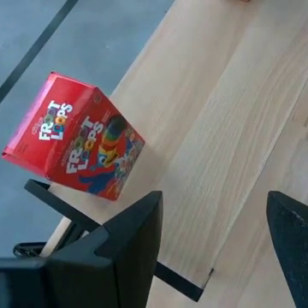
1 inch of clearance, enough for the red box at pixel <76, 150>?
no
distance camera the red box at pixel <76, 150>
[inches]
7.9 inches, roughly.
